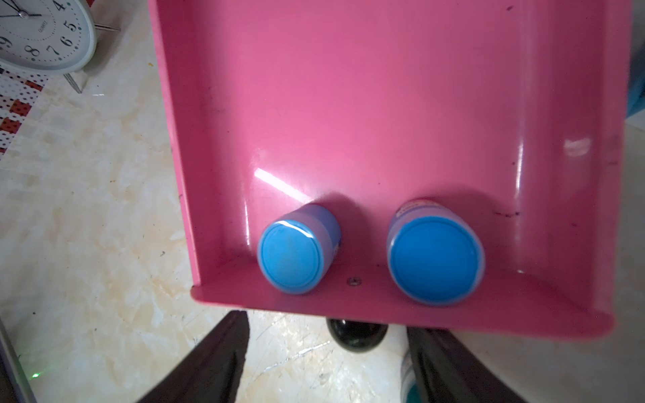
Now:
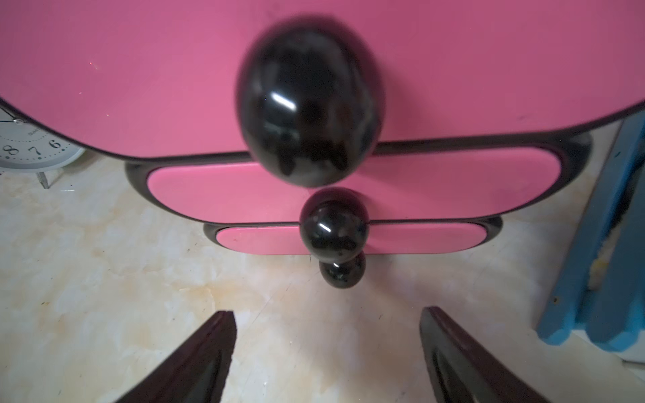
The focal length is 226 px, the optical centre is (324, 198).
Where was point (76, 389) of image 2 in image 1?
[153, 232]
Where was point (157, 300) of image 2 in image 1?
hidden
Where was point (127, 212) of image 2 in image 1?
[150, 98]
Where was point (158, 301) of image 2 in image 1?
hidden
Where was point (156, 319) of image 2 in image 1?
hidden
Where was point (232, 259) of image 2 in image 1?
hidden
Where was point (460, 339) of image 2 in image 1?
on the gripper
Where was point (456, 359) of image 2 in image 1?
on the gripper
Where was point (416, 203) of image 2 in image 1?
out of view
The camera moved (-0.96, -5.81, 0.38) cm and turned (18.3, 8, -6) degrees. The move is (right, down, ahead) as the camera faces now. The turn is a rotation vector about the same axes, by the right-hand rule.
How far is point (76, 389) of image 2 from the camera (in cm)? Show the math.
In image 1: (153, 232)
Lens distortion: small, but non-square pixels can throw off triangulation
Estimated depth ~ 16.7 cm
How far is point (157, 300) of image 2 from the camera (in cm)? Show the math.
In image 1: hidden, so can't triangulate
Estimated depth ~ 19.0 cm
